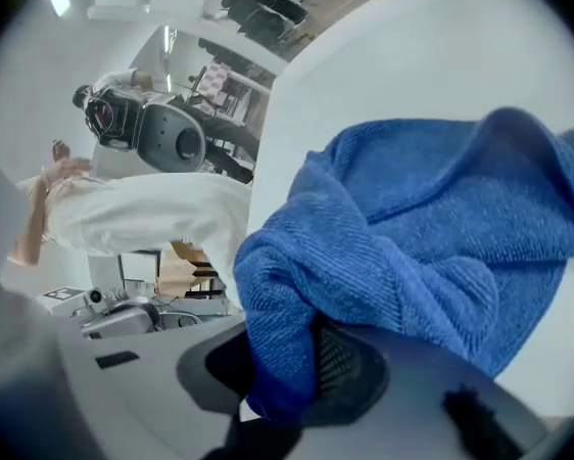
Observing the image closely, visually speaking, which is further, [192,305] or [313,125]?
[192,305]

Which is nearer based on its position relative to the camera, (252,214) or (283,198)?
(283,198)

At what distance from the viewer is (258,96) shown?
6.202 ft

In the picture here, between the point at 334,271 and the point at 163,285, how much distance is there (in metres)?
1.712

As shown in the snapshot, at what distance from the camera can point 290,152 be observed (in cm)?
17.4

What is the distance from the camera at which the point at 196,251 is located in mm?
2051

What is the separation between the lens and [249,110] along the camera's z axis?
2101mm

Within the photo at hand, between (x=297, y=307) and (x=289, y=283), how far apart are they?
1.2 cm

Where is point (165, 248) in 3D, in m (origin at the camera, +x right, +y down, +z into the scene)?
(-1.248, 0.186, 1.348)

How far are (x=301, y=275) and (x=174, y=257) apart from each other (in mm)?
1713

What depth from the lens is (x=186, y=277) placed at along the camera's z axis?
1323 mm

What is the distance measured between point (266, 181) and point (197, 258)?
2.246 m

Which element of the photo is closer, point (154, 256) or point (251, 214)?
point (251, 214)

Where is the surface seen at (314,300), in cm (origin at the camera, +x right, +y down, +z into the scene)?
(1.3, 3.3, 6.9)

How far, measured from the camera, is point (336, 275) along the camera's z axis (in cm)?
6.3

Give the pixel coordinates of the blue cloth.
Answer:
(438, 229)

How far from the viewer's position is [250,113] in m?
2.030

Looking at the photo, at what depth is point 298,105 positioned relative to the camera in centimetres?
17.2
